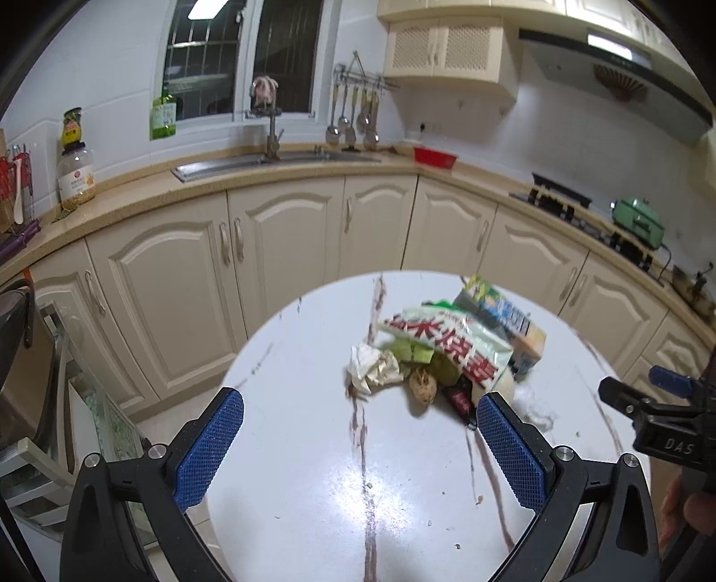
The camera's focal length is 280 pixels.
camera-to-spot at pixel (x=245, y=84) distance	109 centimetres
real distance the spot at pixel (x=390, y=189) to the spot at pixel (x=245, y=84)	101 centimetres
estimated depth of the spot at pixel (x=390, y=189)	124 centimetres
